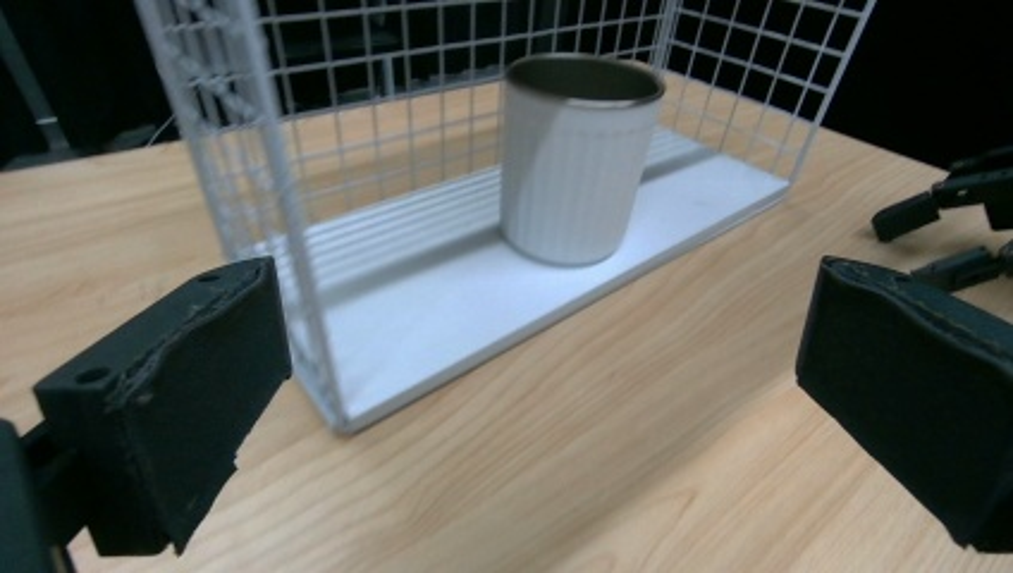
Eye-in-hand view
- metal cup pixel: <579, 153>
